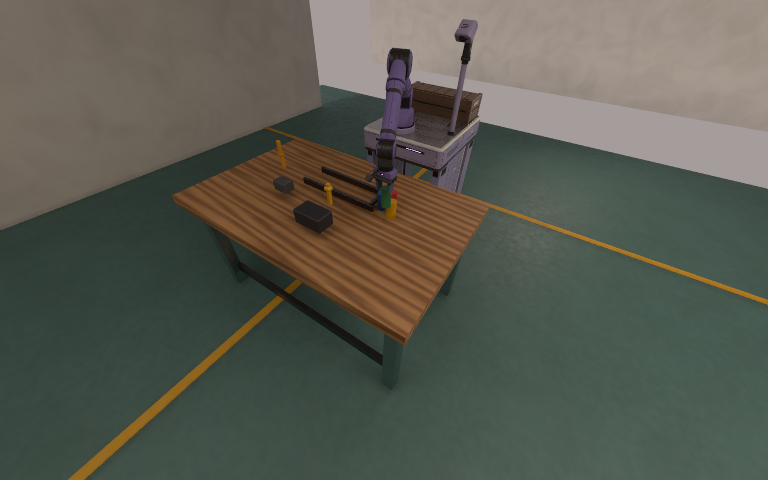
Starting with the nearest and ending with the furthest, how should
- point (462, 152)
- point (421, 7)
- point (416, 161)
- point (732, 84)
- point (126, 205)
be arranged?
point (416, 161)
point (462, 152)
point (126, 205)
point (732, 84)
point (421, 7)

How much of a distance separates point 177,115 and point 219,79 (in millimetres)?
673

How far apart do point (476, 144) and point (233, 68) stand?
3.299m

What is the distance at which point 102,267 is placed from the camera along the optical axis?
2.129 m

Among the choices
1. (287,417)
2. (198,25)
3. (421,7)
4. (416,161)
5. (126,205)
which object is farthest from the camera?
(421,7)

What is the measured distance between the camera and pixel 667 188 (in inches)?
124.95

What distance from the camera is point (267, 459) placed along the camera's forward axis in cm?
131.0

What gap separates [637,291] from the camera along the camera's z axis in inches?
82.23

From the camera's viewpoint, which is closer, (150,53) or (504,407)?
(504,407)

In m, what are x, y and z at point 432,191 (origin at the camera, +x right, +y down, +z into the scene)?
(0.285, -0.285, 1.635)

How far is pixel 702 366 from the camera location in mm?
1685

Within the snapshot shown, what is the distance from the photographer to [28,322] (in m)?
1.785

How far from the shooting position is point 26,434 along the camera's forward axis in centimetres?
135.7

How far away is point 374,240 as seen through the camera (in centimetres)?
131.7

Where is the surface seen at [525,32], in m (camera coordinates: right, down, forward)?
(2.789, -4.091, 5.476)

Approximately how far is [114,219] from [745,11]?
844.2 centimetres

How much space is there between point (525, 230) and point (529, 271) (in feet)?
1.709

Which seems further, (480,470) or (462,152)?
(462,152)

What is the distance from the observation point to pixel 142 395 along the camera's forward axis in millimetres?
1495

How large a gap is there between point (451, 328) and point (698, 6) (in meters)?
6.442

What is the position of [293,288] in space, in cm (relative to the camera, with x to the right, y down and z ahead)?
(-65.8, 35.3, 201.9)

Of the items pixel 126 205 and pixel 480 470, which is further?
pixel 126 205

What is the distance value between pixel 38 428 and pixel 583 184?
466.9cm
